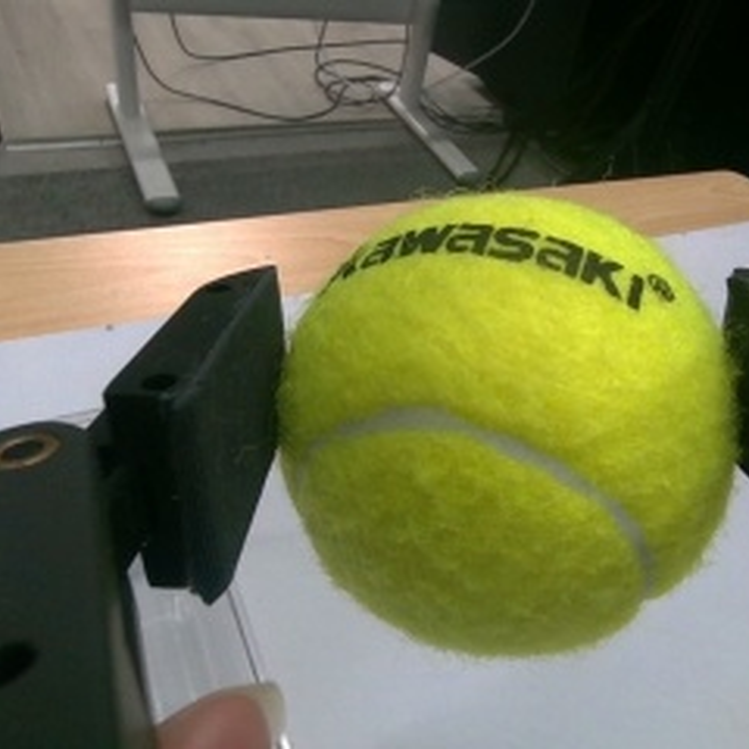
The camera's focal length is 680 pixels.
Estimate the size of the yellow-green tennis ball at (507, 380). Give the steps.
Real size: about 5.4 cm
Edges: (507, 195), (507, 653)
Apparent size = 653 - 195 = 458 px
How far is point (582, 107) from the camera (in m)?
1.874
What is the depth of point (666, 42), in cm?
158.6
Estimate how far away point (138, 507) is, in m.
0.074
